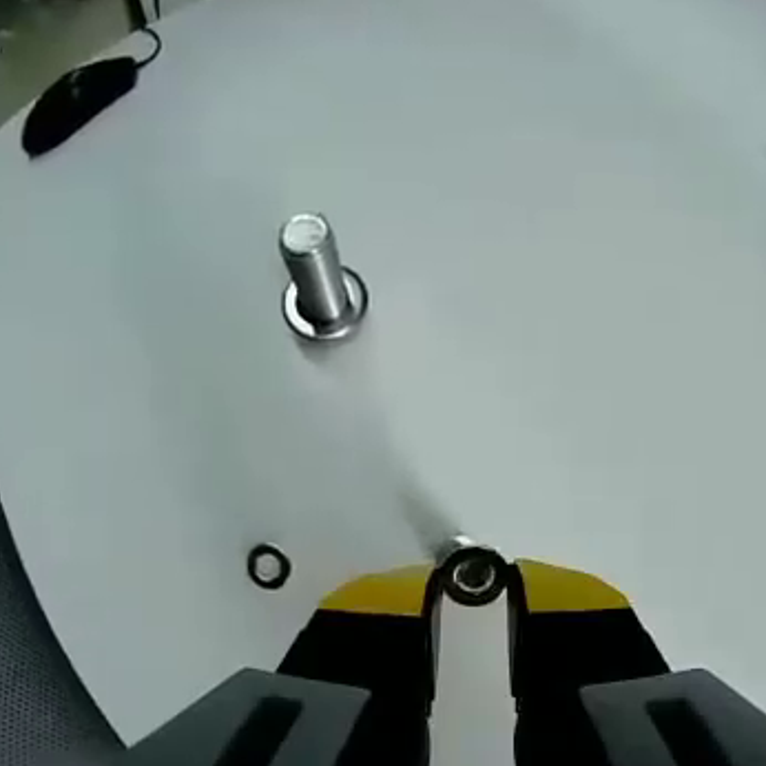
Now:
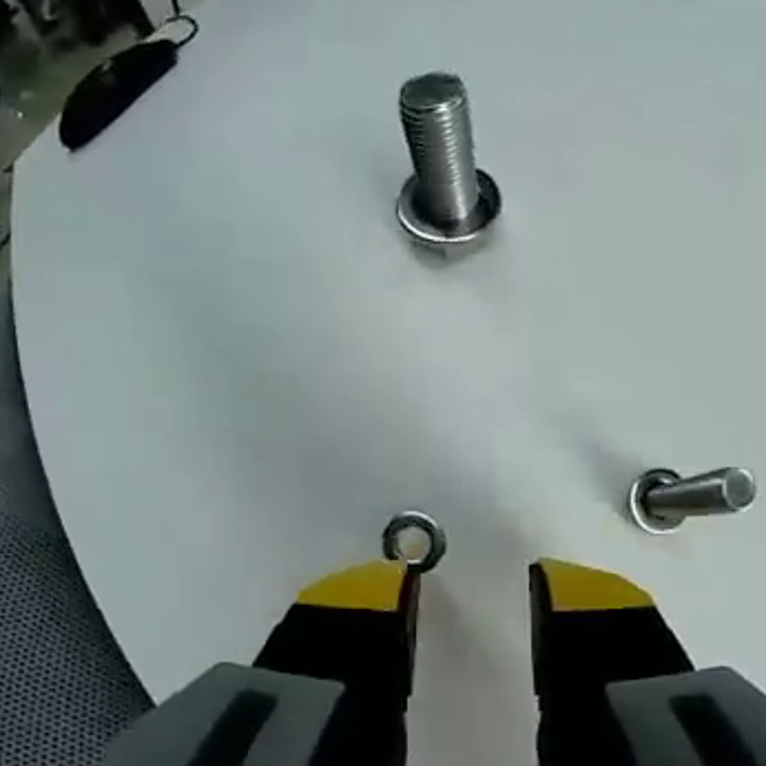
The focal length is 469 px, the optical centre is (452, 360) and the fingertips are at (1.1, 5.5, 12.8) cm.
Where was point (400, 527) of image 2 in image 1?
[257, 554]
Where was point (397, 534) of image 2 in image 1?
[256, 560]
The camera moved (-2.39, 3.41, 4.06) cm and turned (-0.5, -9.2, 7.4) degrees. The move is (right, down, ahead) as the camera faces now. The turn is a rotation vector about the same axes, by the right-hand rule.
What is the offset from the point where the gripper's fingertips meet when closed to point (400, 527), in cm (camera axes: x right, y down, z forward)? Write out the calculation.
Match in image 1: (257, 554)
Lens distortion: too large to triangulate
Estimated depth ≈ 14.0 cm
Right of the camera ≈ -1.6 cm
Down from the camera ≈ 5.2 cm
From the fingertips = (right, down, depth) − fingertips = (-1.6, 5.2, 14.0) − (1.1, 5.5, 12.8) = (-2.7, -0.3, 1.2) cm
Would closing now pinch that exact spot? maybe
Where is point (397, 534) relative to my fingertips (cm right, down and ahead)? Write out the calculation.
Match in image 1: (256, 560)
Lens distortion: too large to triangulate
Estimated depth ≈ 13.9 cm
Right of the camera ≈ -1.7 cm
Down from the camera ≈ 5.4 cm
From the fingertips = (right, down, depth) − fingertips = (-1.7, 5.4, 13.9) − (1.1, 5.5, 12.8) = (-2.8, -0.1, 1.1) cm
Would closing now pinch that exact spot? maybe
